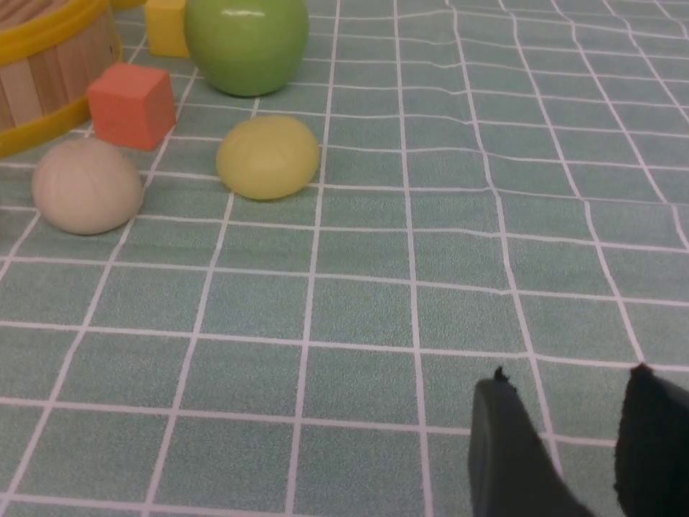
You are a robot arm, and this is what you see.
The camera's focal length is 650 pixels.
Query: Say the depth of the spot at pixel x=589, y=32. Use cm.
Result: 47.1 cm
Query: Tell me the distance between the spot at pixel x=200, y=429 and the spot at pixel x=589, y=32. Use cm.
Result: 39.5 cm
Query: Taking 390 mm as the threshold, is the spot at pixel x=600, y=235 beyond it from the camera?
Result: Nope
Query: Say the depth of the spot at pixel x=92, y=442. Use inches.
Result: 9.0 in
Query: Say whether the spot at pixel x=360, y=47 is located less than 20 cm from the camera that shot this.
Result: Nope
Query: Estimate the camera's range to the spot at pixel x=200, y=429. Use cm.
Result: 23.2 cm
